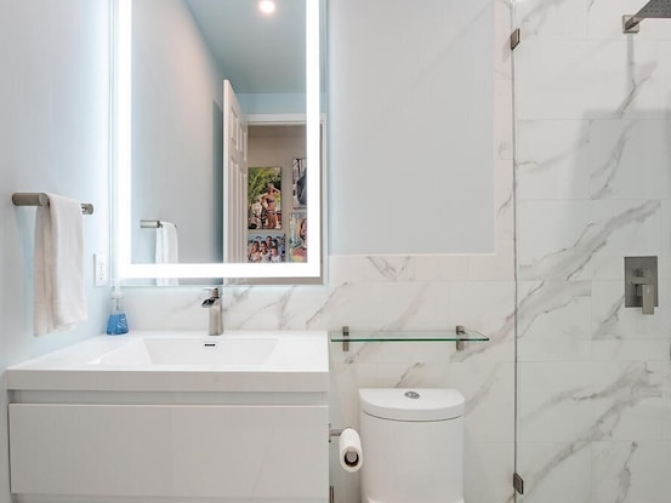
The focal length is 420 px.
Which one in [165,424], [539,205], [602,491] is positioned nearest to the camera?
[165,424]

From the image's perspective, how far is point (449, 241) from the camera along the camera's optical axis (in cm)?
153

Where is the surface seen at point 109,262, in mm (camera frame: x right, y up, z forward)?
(-803, -40, 1480)

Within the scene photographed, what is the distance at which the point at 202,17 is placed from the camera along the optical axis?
1.51m

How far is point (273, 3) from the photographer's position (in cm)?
150

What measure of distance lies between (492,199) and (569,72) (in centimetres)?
46

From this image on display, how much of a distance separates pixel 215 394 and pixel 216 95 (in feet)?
3.41

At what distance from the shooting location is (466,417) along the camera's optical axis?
1.52 metres

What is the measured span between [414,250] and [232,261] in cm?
65

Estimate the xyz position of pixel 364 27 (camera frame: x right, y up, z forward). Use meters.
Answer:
(0.10, 0.80, 1.53)

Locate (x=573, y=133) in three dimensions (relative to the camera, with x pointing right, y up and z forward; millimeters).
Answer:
(664, 329, 1218)

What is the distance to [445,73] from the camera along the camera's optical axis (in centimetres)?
154

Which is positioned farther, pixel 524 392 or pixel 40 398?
pixel 524 392

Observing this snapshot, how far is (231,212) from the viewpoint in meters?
1.49

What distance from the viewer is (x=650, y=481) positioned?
1.00 metres

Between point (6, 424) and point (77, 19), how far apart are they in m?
1.17

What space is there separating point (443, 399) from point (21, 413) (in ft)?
3.77

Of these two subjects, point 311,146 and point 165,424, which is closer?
point 165,424

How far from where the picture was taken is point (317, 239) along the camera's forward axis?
1.50 metres

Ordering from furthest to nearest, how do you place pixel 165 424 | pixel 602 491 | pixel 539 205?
pixel 539 205 > pixel 602 491 > pixel 165 424

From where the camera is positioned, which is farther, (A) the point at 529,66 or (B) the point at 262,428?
(A) the point at 529,66

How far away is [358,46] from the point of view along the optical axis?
1.53 metres

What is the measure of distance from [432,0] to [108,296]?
156 cm
